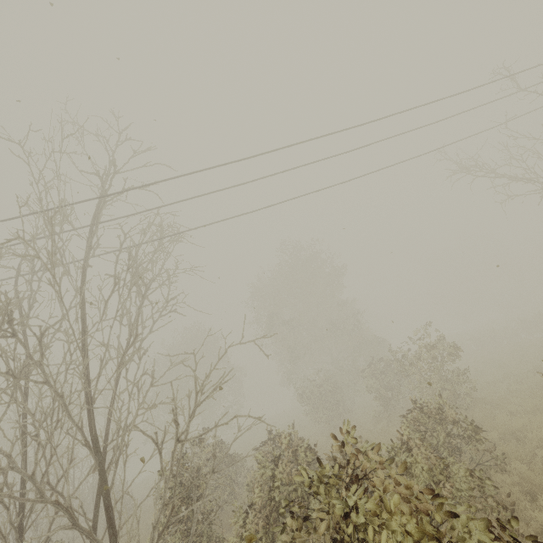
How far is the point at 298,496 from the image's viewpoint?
623 centimetres

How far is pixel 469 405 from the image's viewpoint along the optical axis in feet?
42.0

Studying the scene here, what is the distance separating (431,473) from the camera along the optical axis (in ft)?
18.4

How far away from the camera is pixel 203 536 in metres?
7.12

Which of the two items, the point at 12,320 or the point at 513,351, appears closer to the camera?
the point at 12,320

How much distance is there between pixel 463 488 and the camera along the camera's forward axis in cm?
518

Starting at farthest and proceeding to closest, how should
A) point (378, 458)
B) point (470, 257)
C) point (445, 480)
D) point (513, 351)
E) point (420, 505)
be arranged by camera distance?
point (470, 257), point (513, 351), point (445, 480), point (378, 458), point (420, 505)

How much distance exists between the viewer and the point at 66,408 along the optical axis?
5527 millimetres

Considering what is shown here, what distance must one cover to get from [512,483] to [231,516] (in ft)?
32.7

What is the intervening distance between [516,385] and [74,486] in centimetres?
2358

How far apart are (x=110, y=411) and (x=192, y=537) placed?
3.36m

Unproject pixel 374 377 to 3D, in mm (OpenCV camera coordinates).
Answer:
(6781, 6948, 17859)

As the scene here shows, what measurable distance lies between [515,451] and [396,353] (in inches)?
269

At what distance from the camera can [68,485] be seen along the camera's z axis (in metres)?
5.18

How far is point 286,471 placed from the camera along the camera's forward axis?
6.37 m

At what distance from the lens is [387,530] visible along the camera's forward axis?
2.83m

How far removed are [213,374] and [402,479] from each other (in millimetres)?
32491

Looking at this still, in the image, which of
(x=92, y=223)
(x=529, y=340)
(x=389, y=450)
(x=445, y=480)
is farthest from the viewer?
(x=529, y=340)

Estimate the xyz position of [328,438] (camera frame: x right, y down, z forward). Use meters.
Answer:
(3.61, 10.52, 17.12)

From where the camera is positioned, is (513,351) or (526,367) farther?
(513,351)

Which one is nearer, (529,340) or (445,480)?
(445,480)
